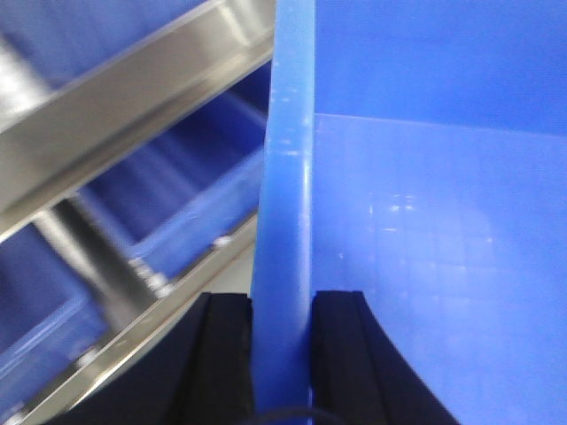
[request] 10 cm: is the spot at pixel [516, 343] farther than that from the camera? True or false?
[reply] True
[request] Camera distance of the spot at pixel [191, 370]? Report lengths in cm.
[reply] 8.0 cm or so.
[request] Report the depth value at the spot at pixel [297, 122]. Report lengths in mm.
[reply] 120 mm, roughly.
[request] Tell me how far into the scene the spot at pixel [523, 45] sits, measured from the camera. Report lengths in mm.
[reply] Close to 280 mm.
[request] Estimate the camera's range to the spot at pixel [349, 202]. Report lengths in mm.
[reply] 305 mm, roughly.
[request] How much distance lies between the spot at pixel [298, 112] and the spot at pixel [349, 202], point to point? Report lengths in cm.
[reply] I'd say 19.1 cm.
